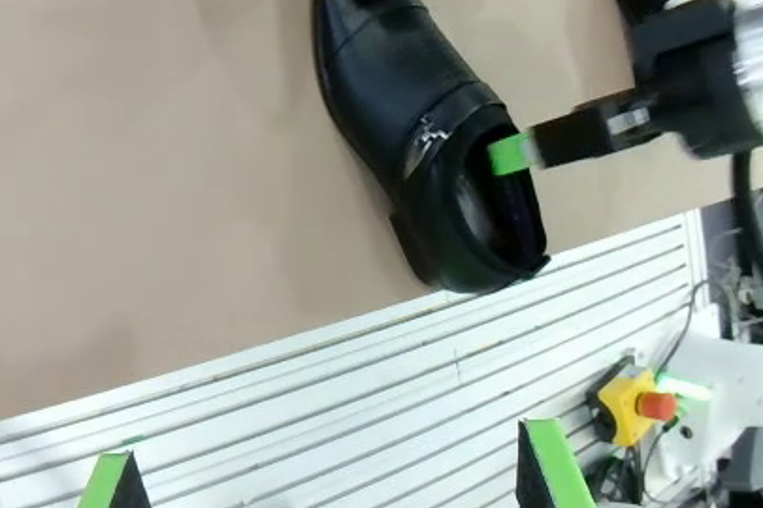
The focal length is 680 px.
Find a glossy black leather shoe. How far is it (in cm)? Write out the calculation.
Location: (407, 104)
Endpoints: (355, 149), (480, 83)
Size in pixels = sqrt((480 - 355)^2 + (149 - 83)^2) = 141 px
Actual size ≈ 9.8 cm
Depth = focal length * actual size / size in pixels = 680 * 9.8 / 141 = 47.3 cm
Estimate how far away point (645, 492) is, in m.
0.86
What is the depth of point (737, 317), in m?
2.38
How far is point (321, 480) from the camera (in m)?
0.64
